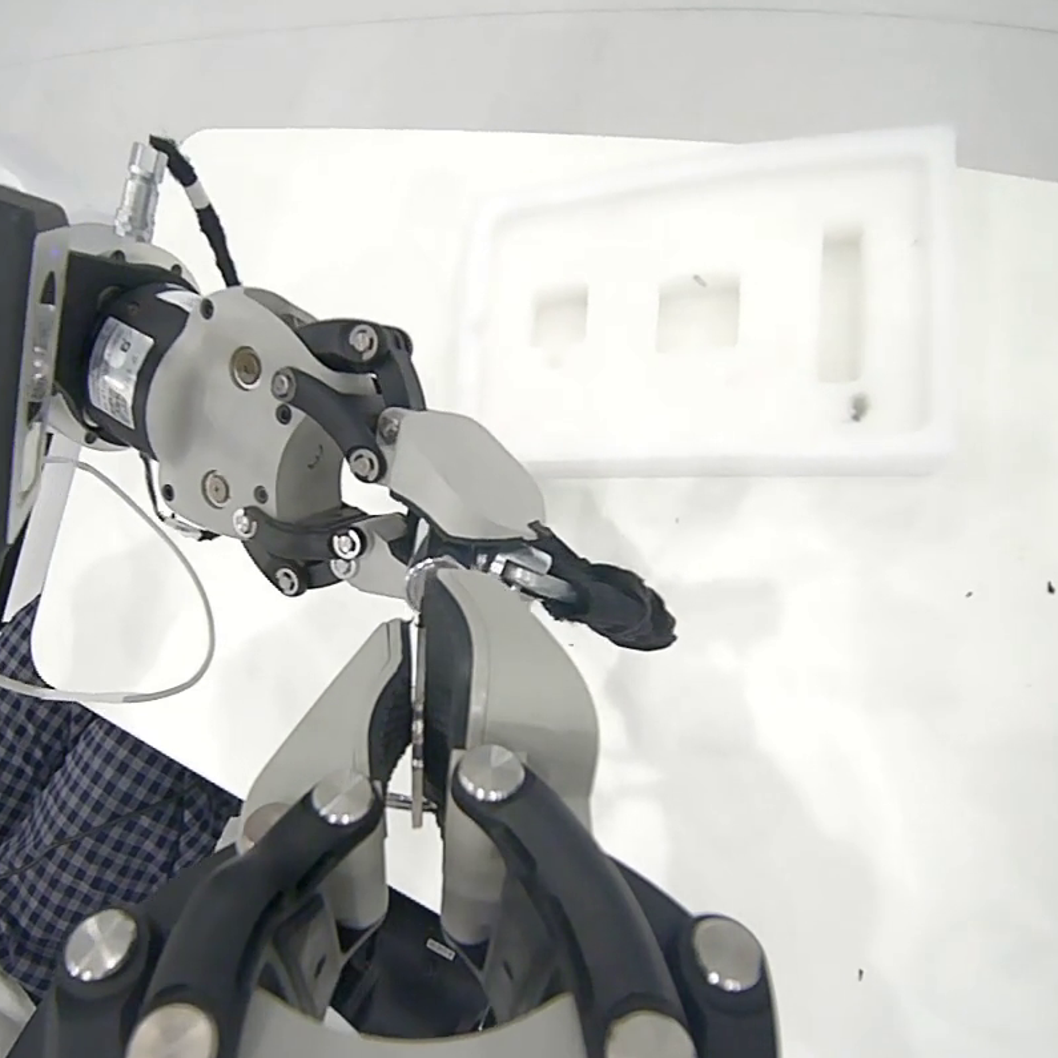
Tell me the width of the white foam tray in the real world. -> 0.214m
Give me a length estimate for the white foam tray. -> 0.313m
